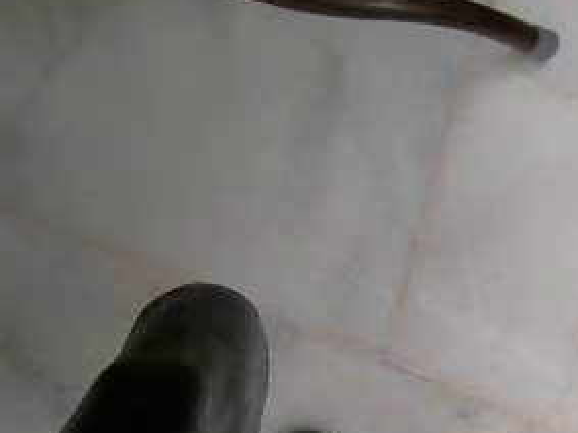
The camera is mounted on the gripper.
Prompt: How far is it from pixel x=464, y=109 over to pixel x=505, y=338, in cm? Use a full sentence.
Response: The distance separating pixel x=464, y=109 and pixel x=505, y=338 is roughly 18.3cm.

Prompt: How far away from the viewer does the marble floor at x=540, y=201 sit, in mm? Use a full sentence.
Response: Looking through the camera, the marble floor at x=540, y=201 is about 636mm away.

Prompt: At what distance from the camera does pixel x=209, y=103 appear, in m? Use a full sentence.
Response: Looking through the camera, pixel x=209, y=103 is about 0.675m away.

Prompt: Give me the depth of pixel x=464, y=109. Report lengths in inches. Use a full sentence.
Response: Measured from the camera, pixel x=464, y=109 is 25.7in away.

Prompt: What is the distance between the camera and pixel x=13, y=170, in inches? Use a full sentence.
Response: Pixel x=13, y=170 sits 26.8in from the camera.

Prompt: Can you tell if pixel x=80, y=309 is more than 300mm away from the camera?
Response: yes

